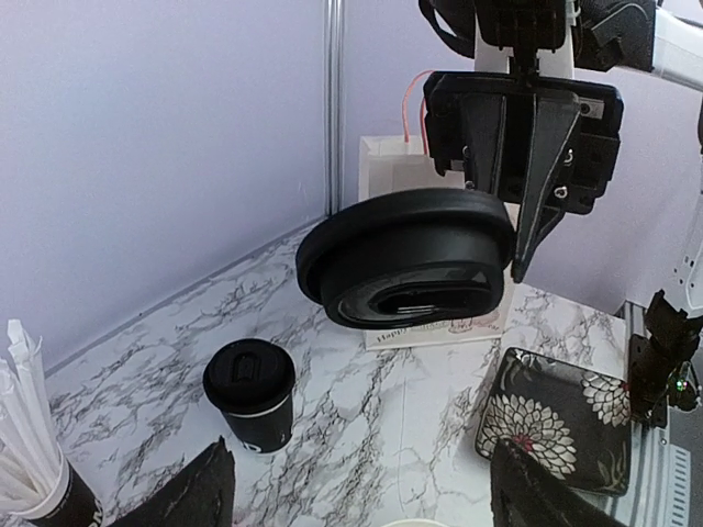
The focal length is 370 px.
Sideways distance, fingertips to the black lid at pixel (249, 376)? 9.9 cm to the left
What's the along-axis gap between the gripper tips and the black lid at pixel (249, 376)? ~18.4 cm
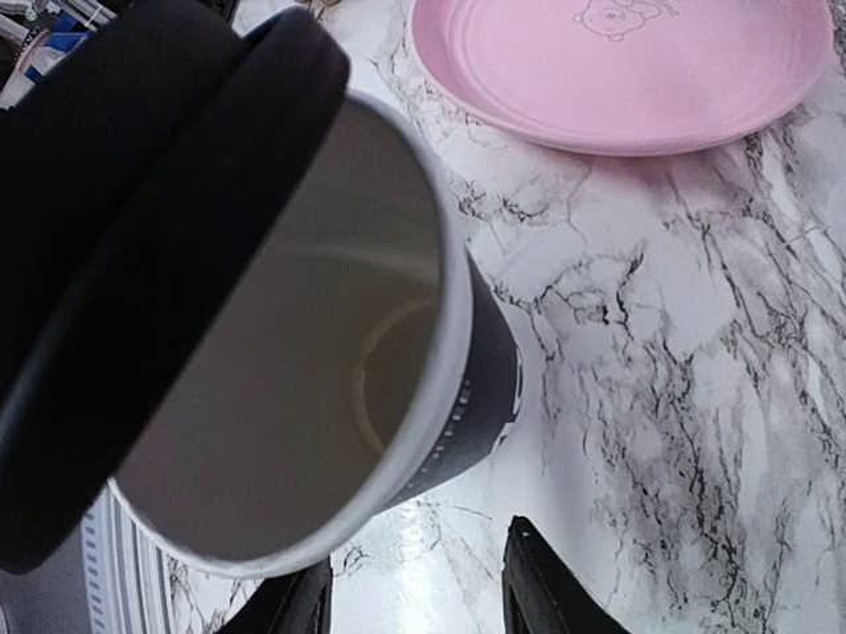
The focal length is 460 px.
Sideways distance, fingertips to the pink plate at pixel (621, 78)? 8.8 cm to the right
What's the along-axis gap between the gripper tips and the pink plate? ~12.6 cm
